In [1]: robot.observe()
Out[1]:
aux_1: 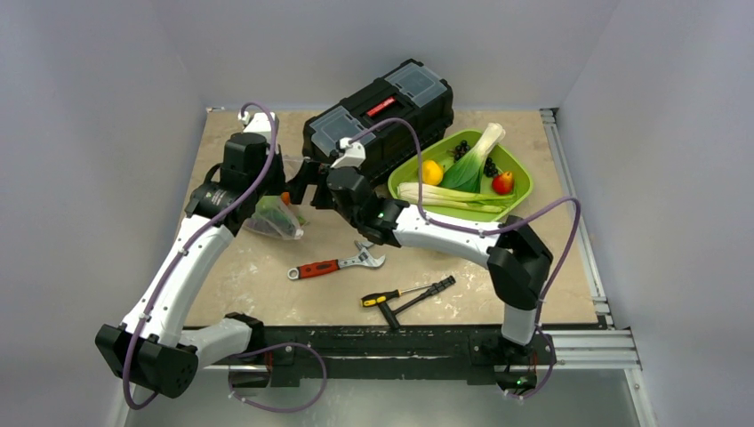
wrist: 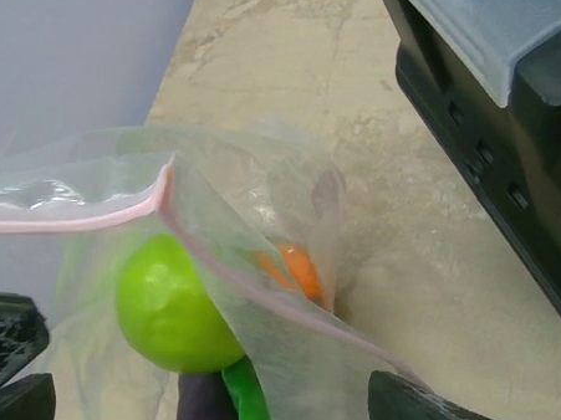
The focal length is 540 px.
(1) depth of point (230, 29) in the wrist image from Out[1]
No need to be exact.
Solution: 580 millimetres
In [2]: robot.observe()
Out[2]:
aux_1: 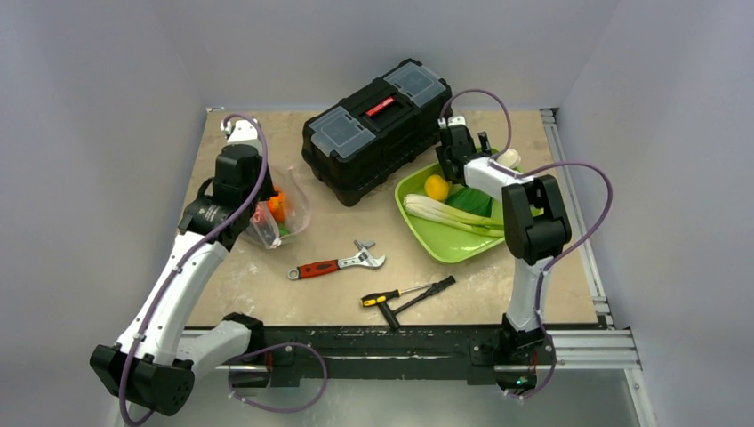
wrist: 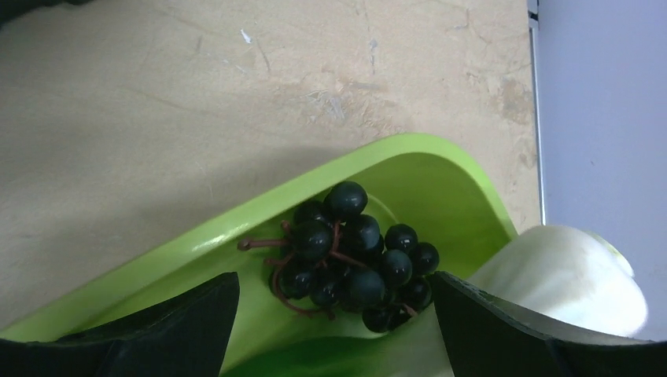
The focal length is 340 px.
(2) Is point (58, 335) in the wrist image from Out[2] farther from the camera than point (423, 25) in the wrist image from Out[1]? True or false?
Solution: false
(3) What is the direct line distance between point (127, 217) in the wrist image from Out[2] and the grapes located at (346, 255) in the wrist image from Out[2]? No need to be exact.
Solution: 111 millimetres
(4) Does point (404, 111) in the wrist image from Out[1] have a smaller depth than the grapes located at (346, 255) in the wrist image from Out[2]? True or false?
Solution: false
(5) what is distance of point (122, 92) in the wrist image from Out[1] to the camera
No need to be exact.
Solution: 596 millimetres
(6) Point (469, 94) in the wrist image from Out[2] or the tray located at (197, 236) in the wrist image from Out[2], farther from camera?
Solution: point (469, 94) in the wrist image from Out[2]
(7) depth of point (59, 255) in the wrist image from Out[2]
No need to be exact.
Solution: 144 millimetres
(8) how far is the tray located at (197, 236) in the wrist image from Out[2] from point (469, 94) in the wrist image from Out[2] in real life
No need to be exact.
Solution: 258 millimetres
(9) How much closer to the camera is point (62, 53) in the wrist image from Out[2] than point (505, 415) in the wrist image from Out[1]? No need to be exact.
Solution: 145 millimetres
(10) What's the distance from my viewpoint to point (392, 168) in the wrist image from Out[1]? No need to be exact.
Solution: 400 millimetres
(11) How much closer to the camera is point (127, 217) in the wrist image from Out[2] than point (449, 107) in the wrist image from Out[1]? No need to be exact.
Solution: 86 millimetres
